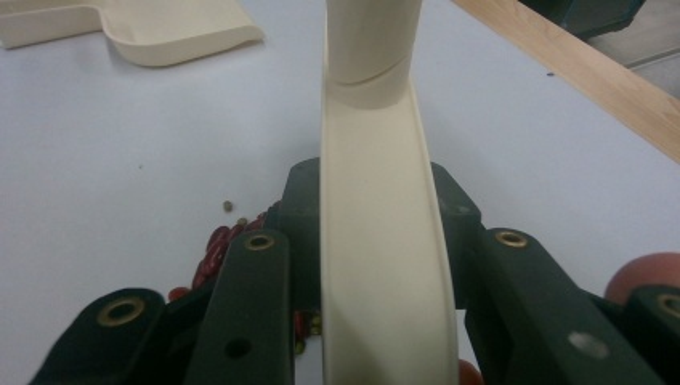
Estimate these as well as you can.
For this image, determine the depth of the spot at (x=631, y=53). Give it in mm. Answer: ~1533 mm.
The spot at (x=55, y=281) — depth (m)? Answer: ~0.151 m.
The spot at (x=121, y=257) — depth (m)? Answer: ~0.159 m.
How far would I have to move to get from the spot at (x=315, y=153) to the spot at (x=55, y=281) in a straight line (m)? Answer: ~0.136 m.
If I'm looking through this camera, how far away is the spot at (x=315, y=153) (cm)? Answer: ~20.2 cm.
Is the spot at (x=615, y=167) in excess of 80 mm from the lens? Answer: Yes.
